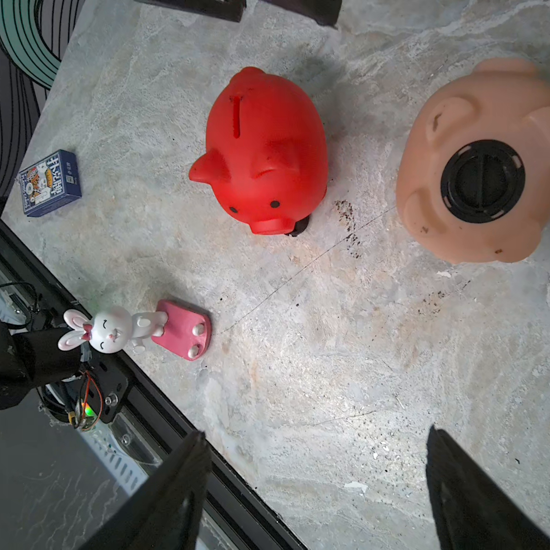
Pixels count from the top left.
If I drag the red piggy bank straight away from the peach-pink pig, which way does it move in the image, left or right? Answer: Left
Does a push to the left in the image carry the black plug toward or away from the red piggy bank? Answer: Toward
Is the black plug lost if only the left half of the frame is kept? Answer: Yes
Would the peach-pink pig survive a crop that discards the right half of the image? Answer: No
